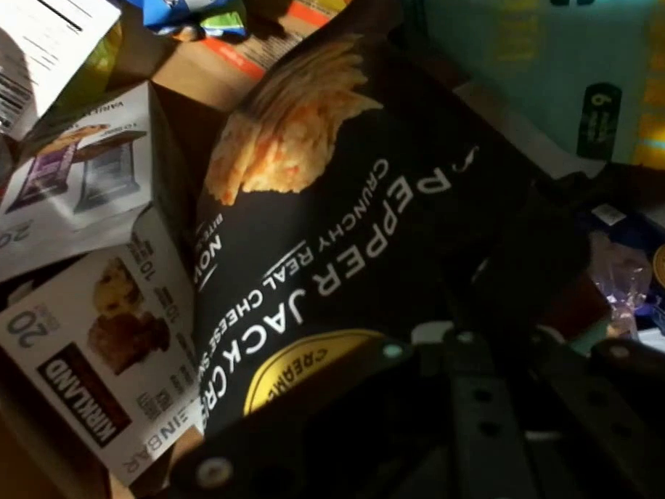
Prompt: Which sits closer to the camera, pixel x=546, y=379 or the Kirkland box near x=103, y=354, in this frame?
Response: pixel x=546, y=379

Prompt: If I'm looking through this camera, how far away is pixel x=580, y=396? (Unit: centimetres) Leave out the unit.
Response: 9.4

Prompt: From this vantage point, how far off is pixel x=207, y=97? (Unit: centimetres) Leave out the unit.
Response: 44.9

